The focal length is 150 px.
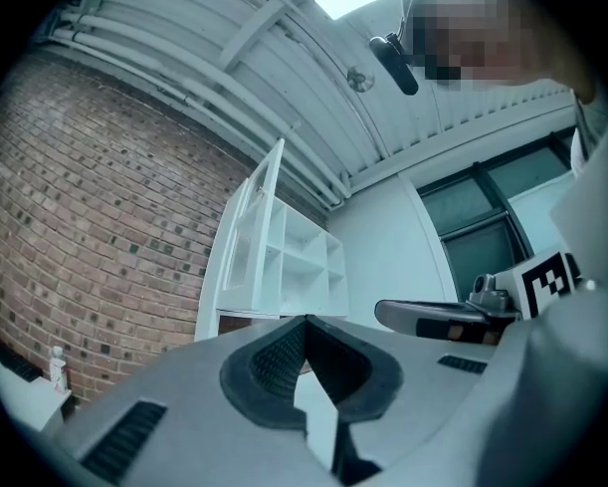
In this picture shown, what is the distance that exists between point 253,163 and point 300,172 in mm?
452

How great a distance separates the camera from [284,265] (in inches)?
37.68

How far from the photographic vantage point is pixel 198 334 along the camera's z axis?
0.488 meters

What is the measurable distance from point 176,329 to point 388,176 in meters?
2.271

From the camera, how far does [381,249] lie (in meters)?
1.381

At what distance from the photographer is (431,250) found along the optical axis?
1058mm

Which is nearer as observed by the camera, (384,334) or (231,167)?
(384,334)

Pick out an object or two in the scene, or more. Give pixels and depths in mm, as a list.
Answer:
- door (263, 230): 340 mm

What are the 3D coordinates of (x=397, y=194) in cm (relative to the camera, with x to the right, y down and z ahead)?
(101.7, -53.1, 144.3)

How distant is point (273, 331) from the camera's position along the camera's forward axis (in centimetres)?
8.3

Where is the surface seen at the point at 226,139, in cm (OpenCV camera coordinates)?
(-66.5, -89.5, 105.5)

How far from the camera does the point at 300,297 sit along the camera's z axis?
1.064 m

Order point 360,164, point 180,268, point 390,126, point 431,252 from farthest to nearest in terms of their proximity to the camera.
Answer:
point 360,164, point 390,126, point 431,252, point 180,268

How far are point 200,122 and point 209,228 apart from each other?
94.7cm

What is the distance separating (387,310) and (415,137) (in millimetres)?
2056

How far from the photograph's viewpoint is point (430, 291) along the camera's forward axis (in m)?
0.962

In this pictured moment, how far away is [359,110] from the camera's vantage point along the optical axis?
1.093m
